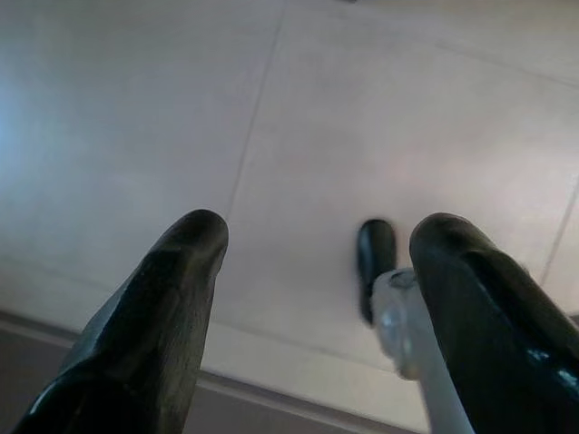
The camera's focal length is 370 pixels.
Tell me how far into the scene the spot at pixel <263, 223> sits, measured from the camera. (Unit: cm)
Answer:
About 64.0 centimetres from the camera.
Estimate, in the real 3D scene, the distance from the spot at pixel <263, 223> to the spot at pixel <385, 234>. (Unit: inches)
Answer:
About 8.1 inches, straight-line.
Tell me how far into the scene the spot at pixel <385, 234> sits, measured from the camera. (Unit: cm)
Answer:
Depth: 61.8 centimetres.
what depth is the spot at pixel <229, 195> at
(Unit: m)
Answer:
The depth is 0.636 metres.
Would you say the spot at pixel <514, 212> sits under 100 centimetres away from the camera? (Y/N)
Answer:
Y
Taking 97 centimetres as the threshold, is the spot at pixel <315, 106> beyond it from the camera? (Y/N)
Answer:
N
